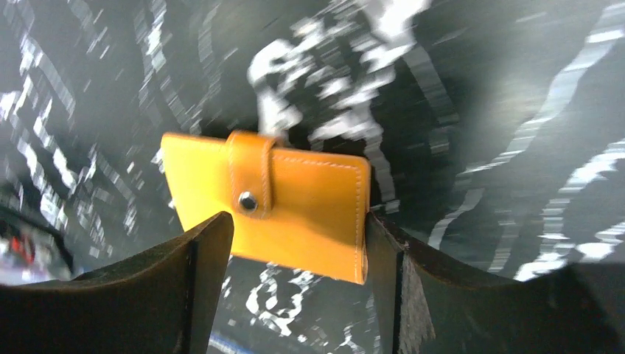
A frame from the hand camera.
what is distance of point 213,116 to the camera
6.1 inches
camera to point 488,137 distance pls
4.6 inches
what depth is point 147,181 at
8.0 inches
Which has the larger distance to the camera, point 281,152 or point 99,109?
point 99,109
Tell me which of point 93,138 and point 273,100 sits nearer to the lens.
point 273,100
